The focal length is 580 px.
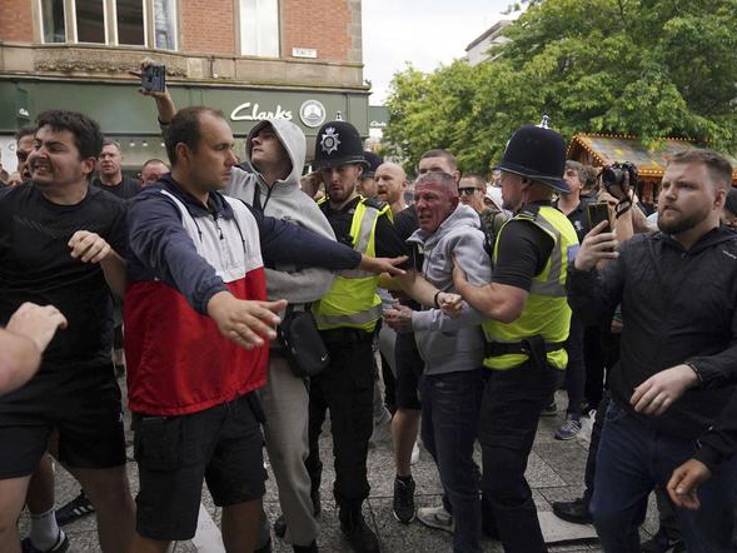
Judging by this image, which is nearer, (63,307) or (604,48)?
(63,307)

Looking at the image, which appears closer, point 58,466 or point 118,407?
point 118,407

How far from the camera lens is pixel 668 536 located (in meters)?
3.16

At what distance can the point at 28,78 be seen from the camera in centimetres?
1390

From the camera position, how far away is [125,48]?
14449 millimetres

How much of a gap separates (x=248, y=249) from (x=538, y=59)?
1811 centimetres

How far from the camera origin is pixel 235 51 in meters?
15.6

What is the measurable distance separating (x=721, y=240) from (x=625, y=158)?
16105mm

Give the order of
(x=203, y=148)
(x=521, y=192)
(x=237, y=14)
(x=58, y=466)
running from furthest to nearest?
(x=237, y=14)
(x=58, y=466)
(x=521, y=192)
(x=203, y=148)

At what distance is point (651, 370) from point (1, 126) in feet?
51.6

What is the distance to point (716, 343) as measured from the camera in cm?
222

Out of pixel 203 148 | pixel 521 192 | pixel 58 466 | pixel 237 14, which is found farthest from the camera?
pixel 237 14

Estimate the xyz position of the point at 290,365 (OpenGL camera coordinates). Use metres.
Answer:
(-0.37, -0.43, -2.79)

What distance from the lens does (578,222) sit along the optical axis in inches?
204

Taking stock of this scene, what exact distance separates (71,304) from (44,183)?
54 centimetres

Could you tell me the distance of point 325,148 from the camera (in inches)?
132

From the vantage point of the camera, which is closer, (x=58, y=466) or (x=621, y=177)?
(x=621, y=177)

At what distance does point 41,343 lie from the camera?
1.50m

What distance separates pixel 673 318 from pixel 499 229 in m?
0.84

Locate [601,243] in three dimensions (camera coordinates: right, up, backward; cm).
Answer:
(95, 13, -236)

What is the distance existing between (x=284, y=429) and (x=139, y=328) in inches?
36.6

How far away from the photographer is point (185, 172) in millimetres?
2298

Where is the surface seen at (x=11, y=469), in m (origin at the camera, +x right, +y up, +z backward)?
(-1.41, -0.76, -2.28)
